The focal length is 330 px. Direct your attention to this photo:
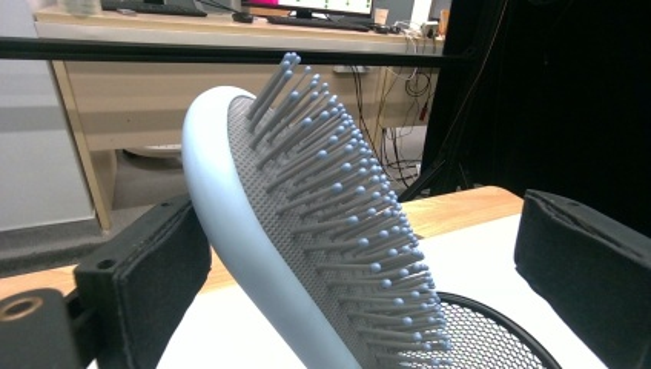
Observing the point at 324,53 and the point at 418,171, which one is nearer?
the point at 324,53

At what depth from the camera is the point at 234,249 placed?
63mm

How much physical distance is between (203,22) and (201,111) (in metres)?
1.25

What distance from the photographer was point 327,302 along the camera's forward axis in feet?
0.23

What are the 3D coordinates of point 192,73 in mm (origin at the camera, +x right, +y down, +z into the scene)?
(-457, -381, 1134)

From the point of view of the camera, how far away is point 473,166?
56.48 inches

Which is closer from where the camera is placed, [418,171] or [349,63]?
[349,63]

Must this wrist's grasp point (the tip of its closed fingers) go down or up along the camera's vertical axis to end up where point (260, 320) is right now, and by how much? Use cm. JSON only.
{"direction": "down", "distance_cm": 10.0}

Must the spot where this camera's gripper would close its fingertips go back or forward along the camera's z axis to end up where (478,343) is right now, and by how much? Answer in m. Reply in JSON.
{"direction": "forward", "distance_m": 0.050}

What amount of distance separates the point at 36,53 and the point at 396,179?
1427 millimetres

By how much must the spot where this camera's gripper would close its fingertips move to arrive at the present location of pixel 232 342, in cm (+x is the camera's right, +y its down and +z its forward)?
(-7.8, 10.8, 13.0)

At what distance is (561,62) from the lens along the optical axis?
1.17 metres

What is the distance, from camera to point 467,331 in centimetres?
16.6

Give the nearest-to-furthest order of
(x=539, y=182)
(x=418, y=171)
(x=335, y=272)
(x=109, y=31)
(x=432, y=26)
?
(x=335, y=272) < (x=109, y=31) < (x=539, y=182) < (x=432, y=26) < (x=418, y=171)

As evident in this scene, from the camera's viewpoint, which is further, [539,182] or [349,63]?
[539,182]

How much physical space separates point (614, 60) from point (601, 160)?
0.31m

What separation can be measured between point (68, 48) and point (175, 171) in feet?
3.30

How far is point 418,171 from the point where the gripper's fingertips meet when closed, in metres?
1.74

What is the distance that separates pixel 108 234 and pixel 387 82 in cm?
126.6

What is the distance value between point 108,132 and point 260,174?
1.29 meters

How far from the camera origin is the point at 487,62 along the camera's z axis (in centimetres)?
119.4

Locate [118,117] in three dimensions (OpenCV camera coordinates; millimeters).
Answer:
(-698, -225, 1114)

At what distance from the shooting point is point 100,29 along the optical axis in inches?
36.48

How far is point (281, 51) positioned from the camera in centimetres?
92.3

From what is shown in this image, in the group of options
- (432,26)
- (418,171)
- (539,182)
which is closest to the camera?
(539,182)

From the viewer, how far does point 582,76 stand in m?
1.11

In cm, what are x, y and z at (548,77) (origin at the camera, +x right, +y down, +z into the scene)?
(81.8, -39.3, 121.6)
